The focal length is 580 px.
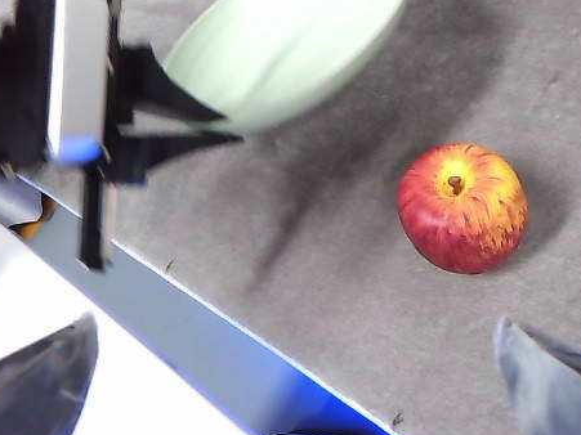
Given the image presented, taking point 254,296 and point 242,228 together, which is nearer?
point 254,296

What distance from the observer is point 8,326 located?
0.50 m

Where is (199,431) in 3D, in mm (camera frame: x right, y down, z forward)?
(-59, 140, 379)

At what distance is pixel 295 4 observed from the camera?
441 mm

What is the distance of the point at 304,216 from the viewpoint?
43.0cm

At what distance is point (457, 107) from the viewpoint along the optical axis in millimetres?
415

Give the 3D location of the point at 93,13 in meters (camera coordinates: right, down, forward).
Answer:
(-0.080, -0.083, 0.239)

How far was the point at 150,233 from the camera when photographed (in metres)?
0.49

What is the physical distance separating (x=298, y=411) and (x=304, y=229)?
0.85 meters

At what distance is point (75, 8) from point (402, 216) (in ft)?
0.65

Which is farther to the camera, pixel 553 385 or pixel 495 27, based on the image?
pixel 495 27

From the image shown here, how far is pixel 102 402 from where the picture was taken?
42.3cm

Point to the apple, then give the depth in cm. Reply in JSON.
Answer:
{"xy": [464, 206], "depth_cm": 30.8}

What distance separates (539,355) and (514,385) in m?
0.01

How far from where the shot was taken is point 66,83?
235 mm

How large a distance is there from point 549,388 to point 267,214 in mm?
346

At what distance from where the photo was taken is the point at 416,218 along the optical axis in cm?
32.1

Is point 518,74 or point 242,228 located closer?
point 518,74
